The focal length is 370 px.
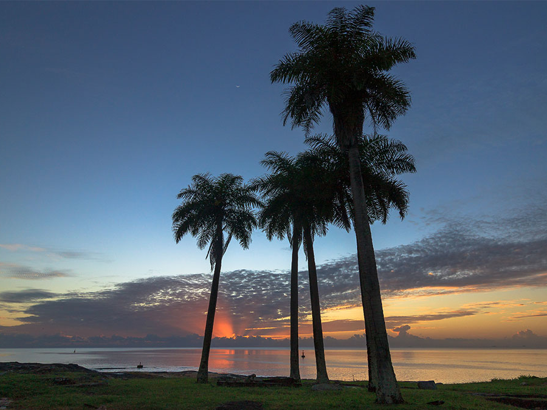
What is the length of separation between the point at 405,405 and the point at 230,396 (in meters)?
9.57

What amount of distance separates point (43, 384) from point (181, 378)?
57.1ft

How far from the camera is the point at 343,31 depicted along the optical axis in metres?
21.5

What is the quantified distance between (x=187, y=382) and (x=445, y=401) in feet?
69.1

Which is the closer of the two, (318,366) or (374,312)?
(374,312)

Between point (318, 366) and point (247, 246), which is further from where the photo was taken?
point (247, 246)

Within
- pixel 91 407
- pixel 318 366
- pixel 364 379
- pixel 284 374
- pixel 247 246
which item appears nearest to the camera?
pixel 91 407

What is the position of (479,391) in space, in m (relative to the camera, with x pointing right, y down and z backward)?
(14.70, 13.34, -26.99)

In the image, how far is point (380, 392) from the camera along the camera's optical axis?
683 inches

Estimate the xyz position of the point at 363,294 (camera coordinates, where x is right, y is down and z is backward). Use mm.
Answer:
(4780, 4767, -19897)

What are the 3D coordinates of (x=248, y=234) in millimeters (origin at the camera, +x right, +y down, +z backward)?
(-2483, 2907, -36490)

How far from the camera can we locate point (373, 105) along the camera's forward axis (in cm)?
2292

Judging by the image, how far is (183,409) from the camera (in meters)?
16.7

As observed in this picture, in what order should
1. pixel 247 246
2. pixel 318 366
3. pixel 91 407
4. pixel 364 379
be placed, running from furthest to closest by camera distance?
pixel 364 379, pixel 247 246, pixel 318 366, pixel 91 407

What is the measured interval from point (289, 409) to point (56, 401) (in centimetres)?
1167

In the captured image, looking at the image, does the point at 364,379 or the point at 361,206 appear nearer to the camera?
the point at 361,206

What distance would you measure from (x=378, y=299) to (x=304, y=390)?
9602 millimetres

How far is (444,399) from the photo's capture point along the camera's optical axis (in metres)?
19.8

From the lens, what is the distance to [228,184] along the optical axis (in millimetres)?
36731

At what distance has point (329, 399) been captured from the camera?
62.9 feet

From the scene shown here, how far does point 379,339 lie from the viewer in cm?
1817

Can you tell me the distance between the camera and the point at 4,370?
37.6 metres

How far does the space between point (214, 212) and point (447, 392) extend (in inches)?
923
